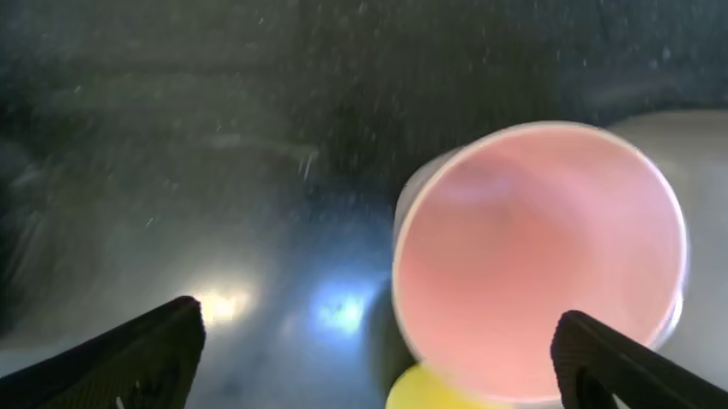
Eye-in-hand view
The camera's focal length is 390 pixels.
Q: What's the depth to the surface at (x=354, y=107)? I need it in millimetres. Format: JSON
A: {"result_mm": 178}
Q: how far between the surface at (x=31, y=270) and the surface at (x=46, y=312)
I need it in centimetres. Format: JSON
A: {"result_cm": 2.0}
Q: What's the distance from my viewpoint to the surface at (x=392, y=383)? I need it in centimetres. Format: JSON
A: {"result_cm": 19.3}
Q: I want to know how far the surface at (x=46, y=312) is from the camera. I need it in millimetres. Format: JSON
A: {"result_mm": 173}
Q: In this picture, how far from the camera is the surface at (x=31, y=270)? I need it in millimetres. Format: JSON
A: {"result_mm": 170}
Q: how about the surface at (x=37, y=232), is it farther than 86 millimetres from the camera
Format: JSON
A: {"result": true}
